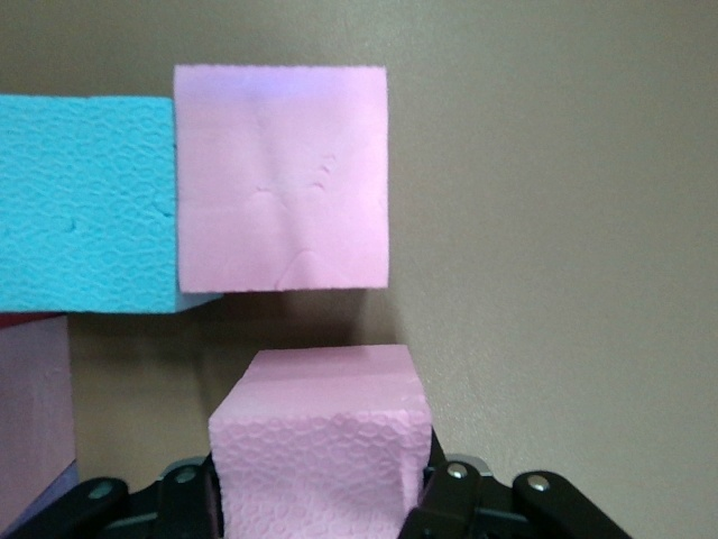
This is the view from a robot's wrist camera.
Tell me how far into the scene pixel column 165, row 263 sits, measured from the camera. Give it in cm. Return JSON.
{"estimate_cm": 12.1}
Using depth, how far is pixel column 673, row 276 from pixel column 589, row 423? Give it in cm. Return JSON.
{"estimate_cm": 7.7}
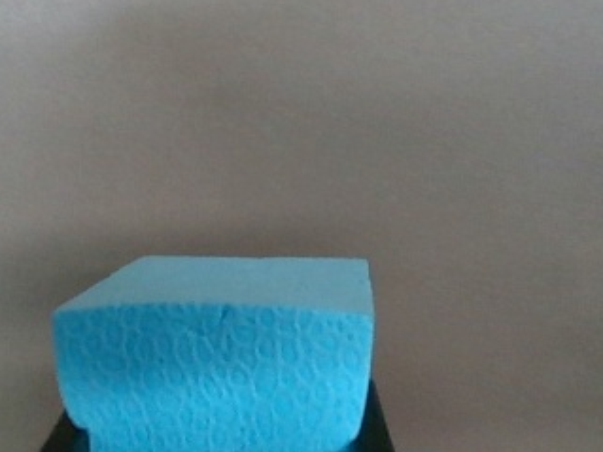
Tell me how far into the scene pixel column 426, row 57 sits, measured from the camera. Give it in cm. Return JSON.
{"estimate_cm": 25.4}
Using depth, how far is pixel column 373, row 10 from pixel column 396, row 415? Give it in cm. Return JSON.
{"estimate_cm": 15.1}
